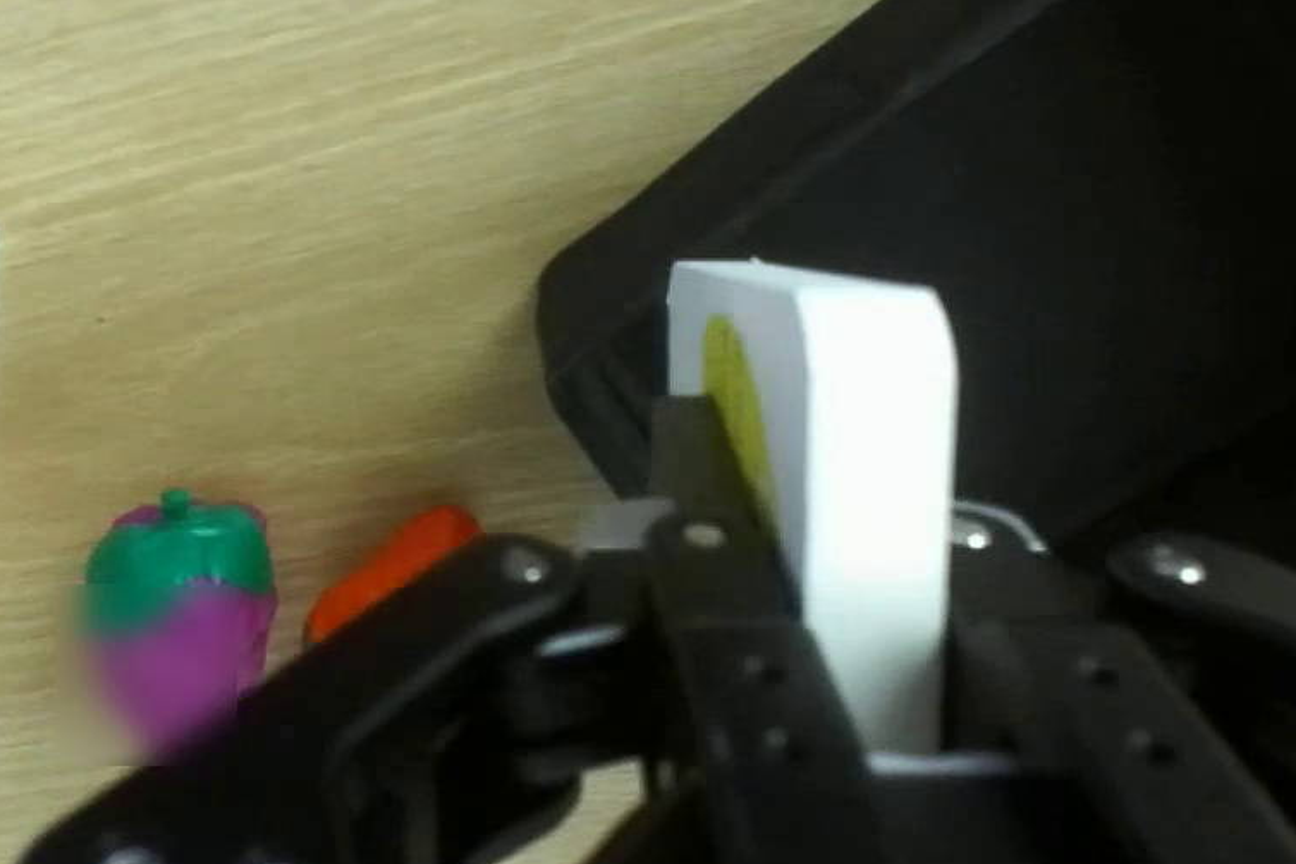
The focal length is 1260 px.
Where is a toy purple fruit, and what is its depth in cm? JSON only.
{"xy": [177, 572], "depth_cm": 28.1}
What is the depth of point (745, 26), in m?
0.28
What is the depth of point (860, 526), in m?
0.12
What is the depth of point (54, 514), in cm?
32.1
